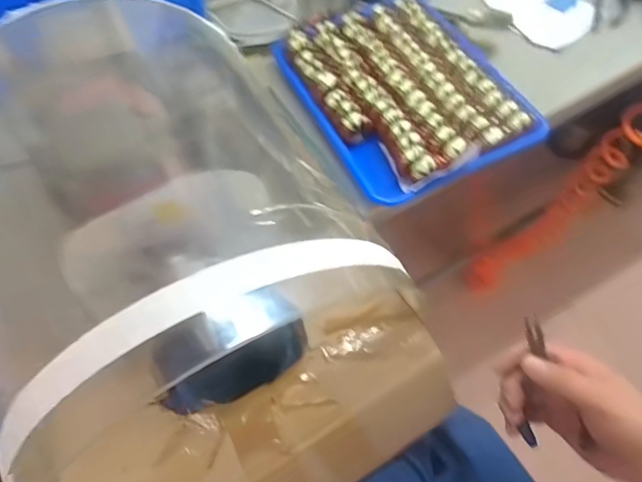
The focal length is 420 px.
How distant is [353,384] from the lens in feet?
1.280

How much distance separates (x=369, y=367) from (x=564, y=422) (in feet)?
0.604

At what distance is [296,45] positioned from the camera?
0.579m

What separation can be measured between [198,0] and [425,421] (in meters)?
0.663

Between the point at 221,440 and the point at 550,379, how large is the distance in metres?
0.285

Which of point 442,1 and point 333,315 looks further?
point 442,1

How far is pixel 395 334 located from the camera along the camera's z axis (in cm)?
41.3

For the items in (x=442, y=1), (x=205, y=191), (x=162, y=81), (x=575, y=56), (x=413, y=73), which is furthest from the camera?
(x=442, y=1)

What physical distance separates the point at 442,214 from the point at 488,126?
1.869 feet

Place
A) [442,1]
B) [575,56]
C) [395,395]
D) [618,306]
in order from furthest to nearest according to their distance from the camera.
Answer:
1. [618,306]
2. [442,1]
3. [575,56]
4. [395,395]

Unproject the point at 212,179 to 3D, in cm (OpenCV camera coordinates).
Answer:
(-9.0, -5.1, 35.9)

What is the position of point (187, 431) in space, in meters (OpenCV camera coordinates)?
(-0.118, 0.169, 0.373)

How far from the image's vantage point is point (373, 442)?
393mm

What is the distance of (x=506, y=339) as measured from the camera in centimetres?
121.4

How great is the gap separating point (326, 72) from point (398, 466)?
472 millimetres

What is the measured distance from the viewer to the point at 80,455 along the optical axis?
0.360 meters

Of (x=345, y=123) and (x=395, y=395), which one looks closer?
(x=395, y=395)

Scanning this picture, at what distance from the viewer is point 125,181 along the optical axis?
0.338m

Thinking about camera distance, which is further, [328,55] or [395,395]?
[328,55]

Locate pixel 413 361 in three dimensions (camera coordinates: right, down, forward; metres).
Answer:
(0.090, 0.118, 0.407)

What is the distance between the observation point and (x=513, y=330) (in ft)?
3.903

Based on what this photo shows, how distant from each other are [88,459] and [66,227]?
19.7 centimetres

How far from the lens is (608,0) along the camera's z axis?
0.643 m
